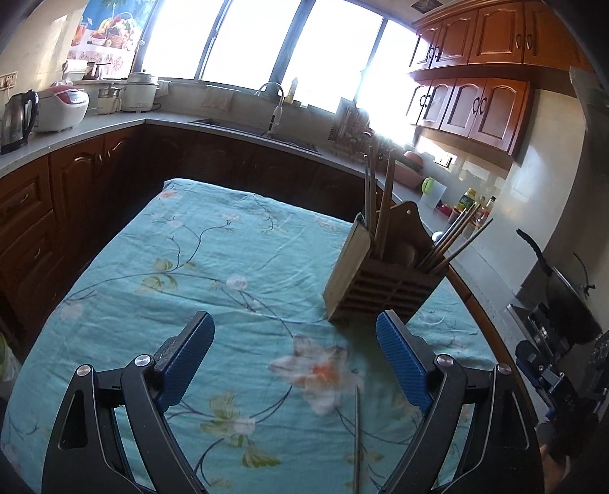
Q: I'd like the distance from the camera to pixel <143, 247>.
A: 309 mm
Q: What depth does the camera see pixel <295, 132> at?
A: 1551 mm
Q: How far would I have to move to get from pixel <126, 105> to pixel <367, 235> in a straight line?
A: 1759 mm
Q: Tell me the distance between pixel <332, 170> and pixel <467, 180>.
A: 884 mm
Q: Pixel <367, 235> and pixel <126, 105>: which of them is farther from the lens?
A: pixel <126, 105>
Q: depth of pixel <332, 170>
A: 1225 mm
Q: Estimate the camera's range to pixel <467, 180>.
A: 1131 mm
